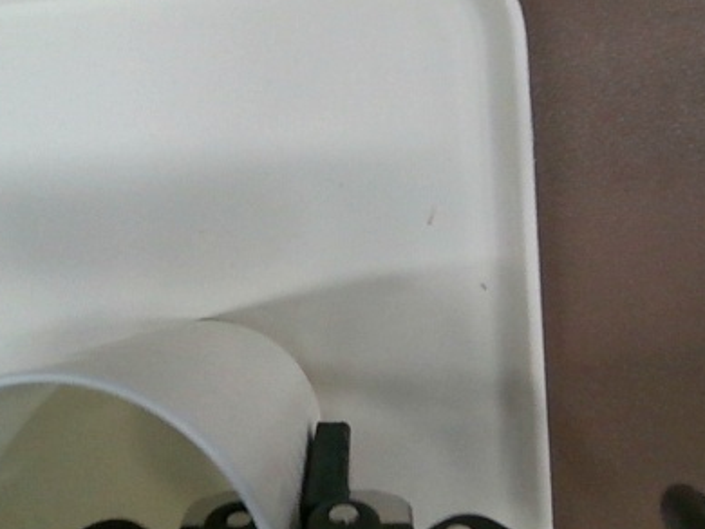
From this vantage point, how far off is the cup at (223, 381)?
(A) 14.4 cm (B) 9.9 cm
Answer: (A)
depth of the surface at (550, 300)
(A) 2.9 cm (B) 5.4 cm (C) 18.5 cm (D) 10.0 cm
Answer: (C)
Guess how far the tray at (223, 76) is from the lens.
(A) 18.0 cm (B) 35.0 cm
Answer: (A)
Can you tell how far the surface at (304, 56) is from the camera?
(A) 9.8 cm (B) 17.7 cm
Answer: (B)
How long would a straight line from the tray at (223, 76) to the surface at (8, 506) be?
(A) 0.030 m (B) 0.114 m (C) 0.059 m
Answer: (B)
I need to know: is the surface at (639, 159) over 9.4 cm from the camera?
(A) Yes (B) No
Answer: (A)
